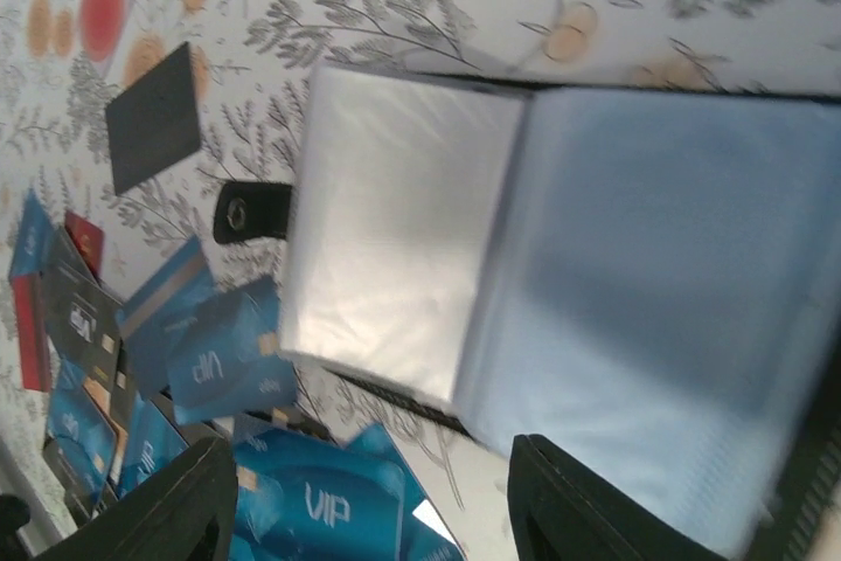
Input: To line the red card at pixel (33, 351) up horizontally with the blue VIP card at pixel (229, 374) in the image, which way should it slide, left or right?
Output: right
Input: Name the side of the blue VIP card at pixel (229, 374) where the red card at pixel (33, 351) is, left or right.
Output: left
